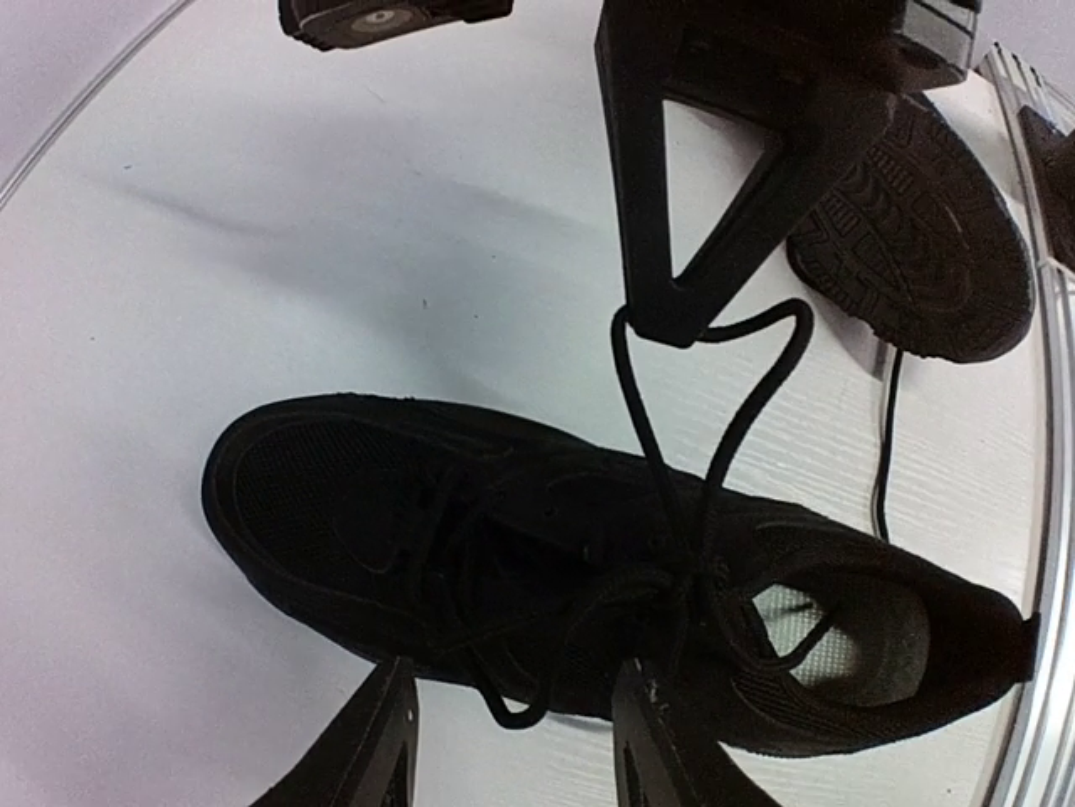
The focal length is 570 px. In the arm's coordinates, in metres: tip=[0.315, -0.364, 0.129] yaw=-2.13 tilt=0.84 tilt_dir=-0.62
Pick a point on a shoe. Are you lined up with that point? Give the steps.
Shoe: at (387, 522)
Going straight down, the gripper lands at: (511, 660)
Gap right in the picture ≈ -0.035 m
Gap up in the picture ≈ 0.037 m
Picture right, in the arm's axes = (cos(yaw), sin(yaw)) = (cos(-2.13), sin(-2.13)) = (-0.531, -0.848)
Picture up, in the arm's axes = (-sin(yaw), cos(yaw)) = (0.848, -0.531)
Move = gap right × picture right + gap up × picture up = -0.035 × (-0.531, -0.848) + 0.037 × (0.848, -0.531) = (0.050, 0.010) m
New position = tip + move = (0.315, -0.364) + (0.050, 0.010) = (0.365, -0.354) m
Length of the move = √(0.050² + 0.010²) = 0.051 m
Lined up (within 0.02 m)? 0.051 ≥ 0.02, so no
